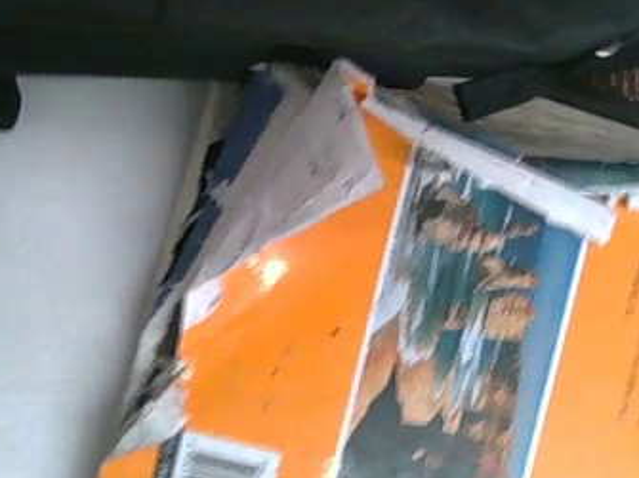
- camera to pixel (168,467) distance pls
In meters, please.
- I'd say 0.200 m.
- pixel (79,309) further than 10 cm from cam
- Yep.
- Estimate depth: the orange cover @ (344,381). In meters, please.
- 0.201 m or so.
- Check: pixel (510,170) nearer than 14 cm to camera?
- Nope.
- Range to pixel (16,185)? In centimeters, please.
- Looks like 21.3 cm.
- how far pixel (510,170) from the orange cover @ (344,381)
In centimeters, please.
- About 7.1 cm apart.
